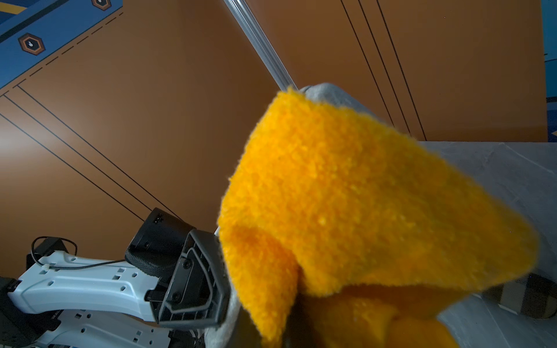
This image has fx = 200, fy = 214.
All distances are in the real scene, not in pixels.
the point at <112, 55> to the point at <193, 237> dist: 26.0 inches
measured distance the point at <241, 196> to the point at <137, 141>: 27.1 inches
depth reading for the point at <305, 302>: 2.9 inches
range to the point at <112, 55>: 21.9 inches
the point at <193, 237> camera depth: 6.4 inches
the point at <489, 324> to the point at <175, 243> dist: 16.8 inches
